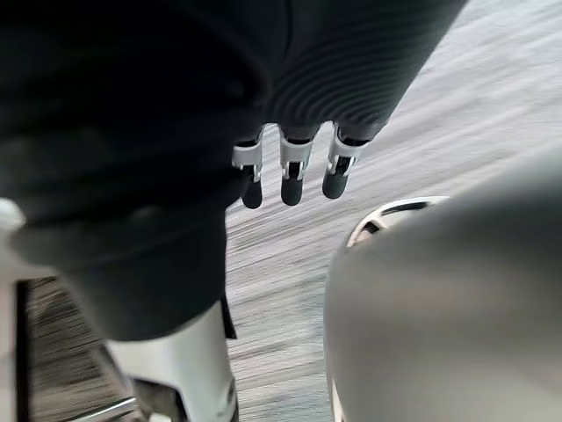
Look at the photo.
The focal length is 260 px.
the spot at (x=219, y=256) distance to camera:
6.9 centimetres
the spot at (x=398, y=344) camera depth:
16.1 centimetres
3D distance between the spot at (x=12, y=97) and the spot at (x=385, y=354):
19.6 centimetres
